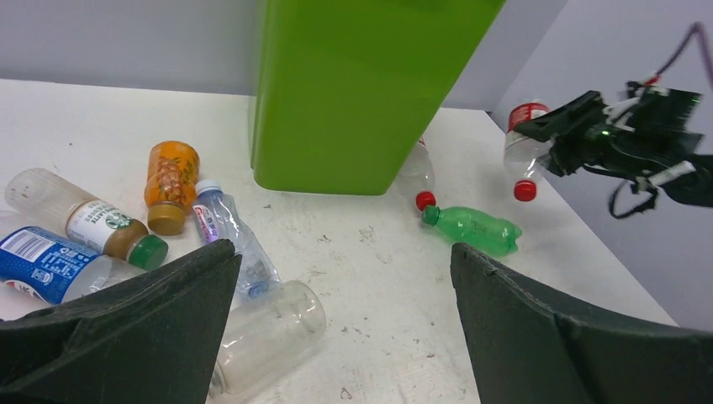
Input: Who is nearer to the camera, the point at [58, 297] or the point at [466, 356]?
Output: The point at [58, 297].
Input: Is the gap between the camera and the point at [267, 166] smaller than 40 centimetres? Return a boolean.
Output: False
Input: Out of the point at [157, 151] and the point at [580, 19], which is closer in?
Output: The point at [157, 151].
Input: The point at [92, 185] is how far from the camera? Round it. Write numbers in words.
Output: Forty-six centimetres.
